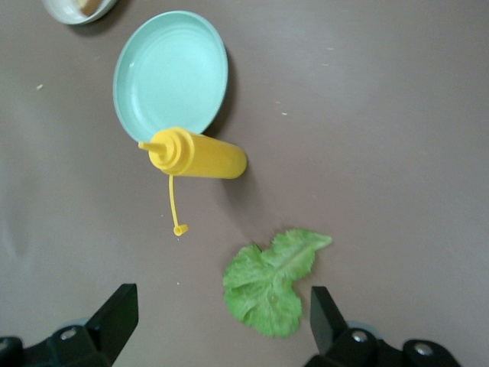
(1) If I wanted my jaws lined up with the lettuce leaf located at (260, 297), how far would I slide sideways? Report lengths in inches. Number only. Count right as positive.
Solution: 1.3
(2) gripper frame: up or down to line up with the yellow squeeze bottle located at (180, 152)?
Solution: up
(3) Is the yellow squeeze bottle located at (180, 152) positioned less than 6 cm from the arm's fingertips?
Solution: No.
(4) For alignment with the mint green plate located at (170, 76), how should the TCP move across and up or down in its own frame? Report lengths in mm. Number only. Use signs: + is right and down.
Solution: [-101, -190]
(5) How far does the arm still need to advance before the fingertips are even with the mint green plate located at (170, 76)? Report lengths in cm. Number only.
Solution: 30.9
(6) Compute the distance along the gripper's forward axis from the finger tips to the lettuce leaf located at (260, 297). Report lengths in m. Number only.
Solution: 0.214
